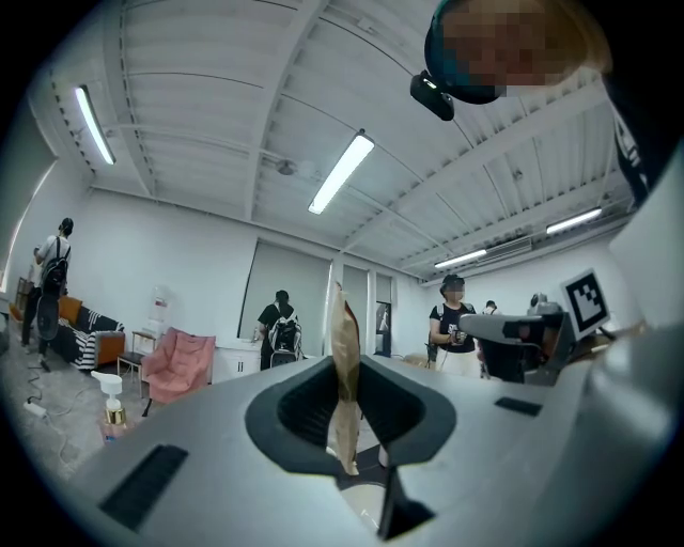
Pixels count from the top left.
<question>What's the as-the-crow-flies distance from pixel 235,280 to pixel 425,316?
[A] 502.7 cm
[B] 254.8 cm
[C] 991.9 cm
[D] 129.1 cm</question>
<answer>[A] 502.7 cm</answer>
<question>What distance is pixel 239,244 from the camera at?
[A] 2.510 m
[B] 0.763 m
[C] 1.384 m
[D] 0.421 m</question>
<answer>[A] 2.510 m</answer>
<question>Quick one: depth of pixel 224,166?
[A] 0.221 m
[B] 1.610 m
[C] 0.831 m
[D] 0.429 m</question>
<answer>[B] 1.610 m</answer>
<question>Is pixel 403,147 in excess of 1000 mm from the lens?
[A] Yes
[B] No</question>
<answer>[A] Yes</answer>
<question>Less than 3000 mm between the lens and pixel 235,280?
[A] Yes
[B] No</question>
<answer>[A] Yes</answer>
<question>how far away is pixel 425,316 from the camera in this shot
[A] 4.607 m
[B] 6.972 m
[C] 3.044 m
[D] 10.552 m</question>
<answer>[A] 4.607 m</answer>
